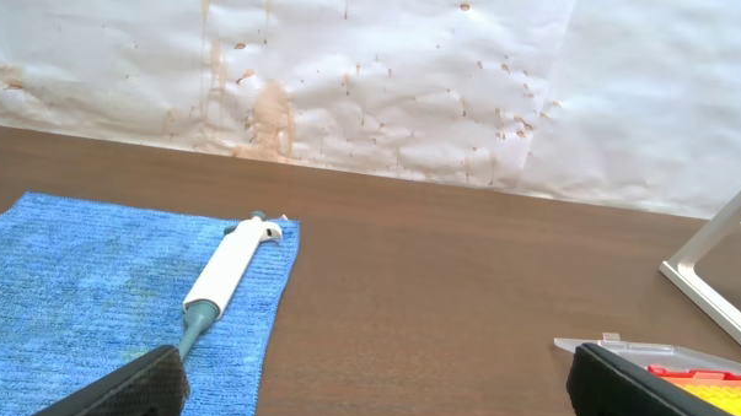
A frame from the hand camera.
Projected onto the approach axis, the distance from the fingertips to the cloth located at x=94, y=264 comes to 0.211m.
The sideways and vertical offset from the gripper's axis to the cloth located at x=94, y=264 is 0.258m left and 0.116m down.
